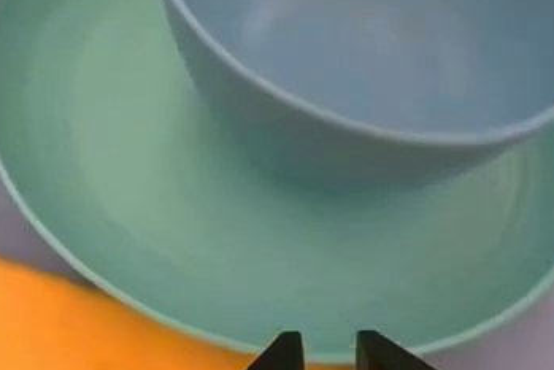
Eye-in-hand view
Measure the gap from the fingertips to the blue bowl near (x=384, y=70).
A) 286mm B) 156mm
B)
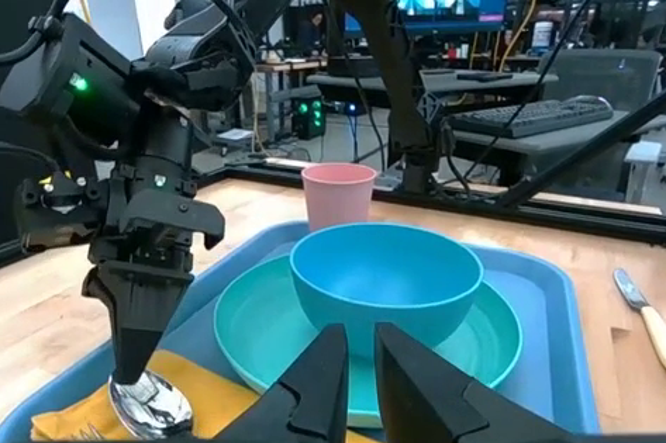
Measure the gap from the fingertips to the napkin near (x=220, y=400).
A) 247mm B) 136mm C) 75mm
A)
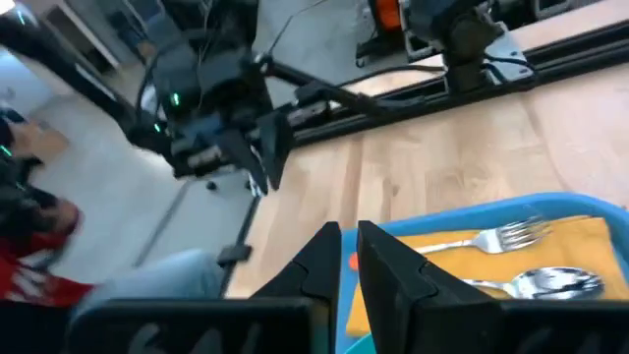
Measure the gap from the fingertips to the blue bowl near (x=555, y=206).
A) 643mm B) 295mm
B)
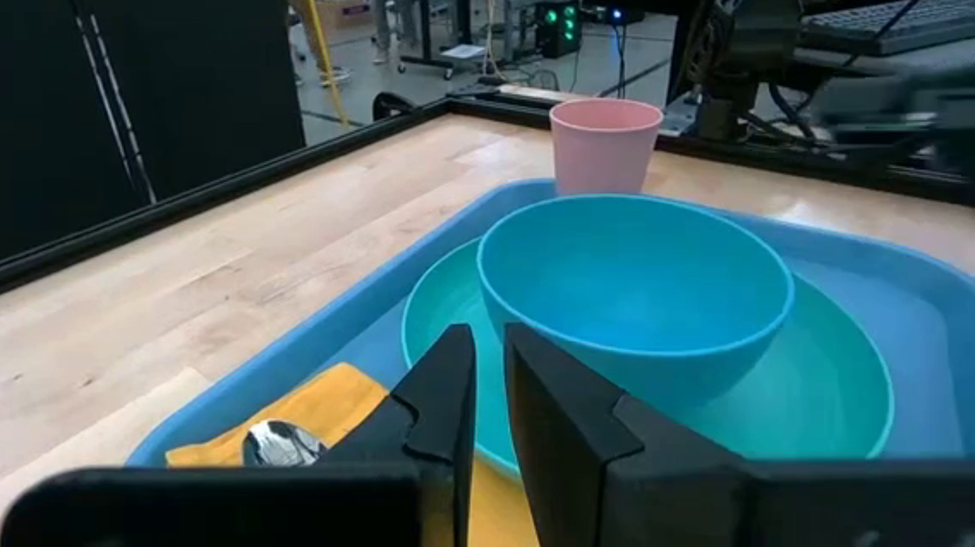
Measure the gap from the fingertips to the blue bowl near (x=634, y=275).
A) 374mm B) 532mm C) 263mm D) 756mm
C)
